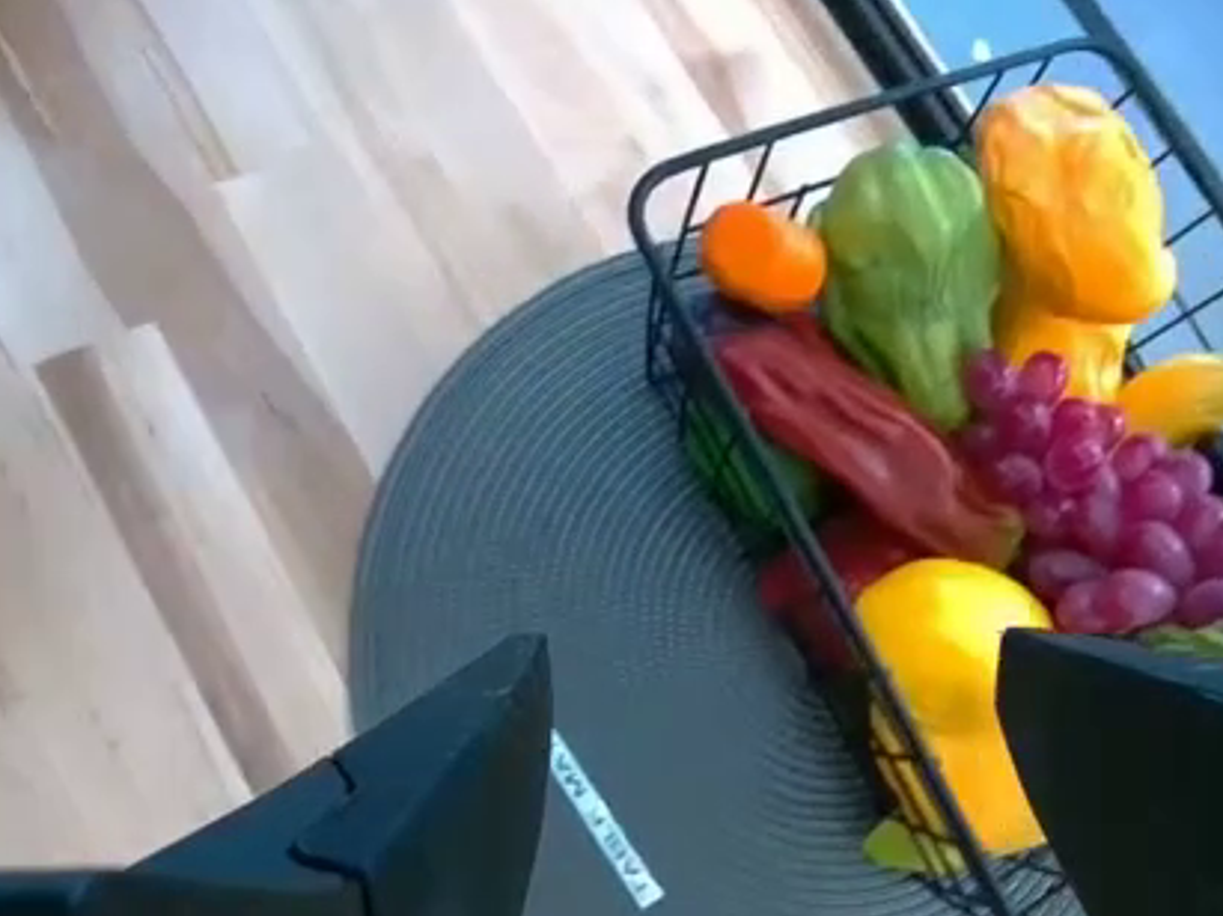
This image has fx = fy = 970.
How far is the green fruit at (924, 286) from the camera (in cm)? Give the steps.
Real size ≈ 6.0 cm
Opposite edges: (824, 293), (999, 281)
Size in pixels = √((999 − 824)² + (293 − 281)²) = 175 px
Distance = focal length × real size ÷ size in pixels = 970 × 6.0 ÷ 175 = 33.3 cm
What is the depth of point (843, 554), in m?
0.342
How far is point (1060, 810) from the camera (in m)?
0.092
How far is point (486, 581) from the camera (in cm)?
37.2
